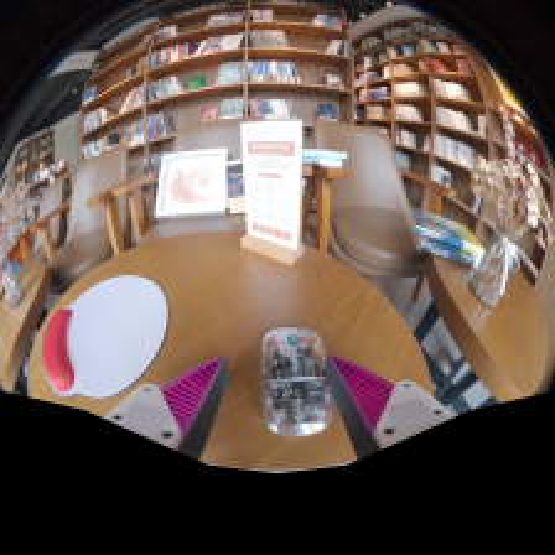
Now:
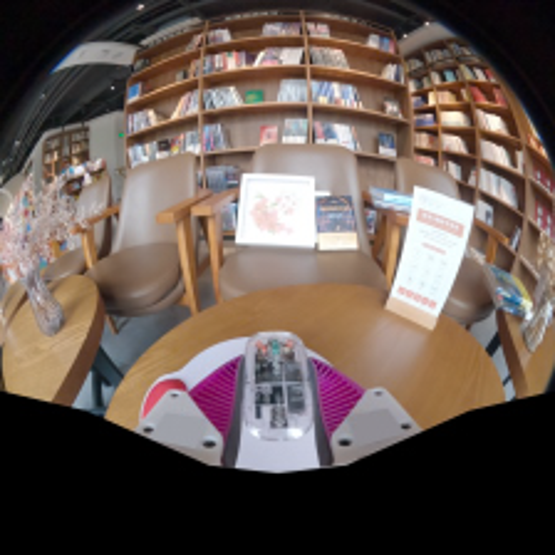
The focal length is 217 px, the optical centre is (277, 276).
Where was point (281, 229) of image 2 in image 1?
[196, 199]
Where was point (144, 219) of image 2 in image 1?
[89, 208]
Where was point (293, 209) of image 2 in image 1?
[207, 179]
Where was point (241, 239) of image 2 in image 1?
[161, 212]
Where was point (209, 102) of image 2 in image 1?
[152, 94]
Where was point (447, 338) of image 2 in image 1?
[311, 272]
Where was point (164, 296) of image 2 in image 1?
hidden
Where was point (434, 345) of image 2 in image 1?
[287, 278]
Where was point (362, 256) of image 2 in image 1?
hidden
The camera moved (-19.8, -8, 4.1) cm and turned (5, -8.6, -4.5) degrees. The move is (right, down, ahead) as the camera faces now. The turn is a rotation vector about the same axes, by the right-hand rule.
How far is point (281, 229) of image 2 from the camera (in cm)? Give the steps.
In image 1: (196, 199)
Lens distortion: too large to triangulate
Depth ≈ 81.9 cm
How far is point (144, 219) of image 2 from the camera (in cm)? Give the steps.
In image 1: (89, 208)
Lens distortion: too large to triangulate
Depth ≈ 88.8 cm
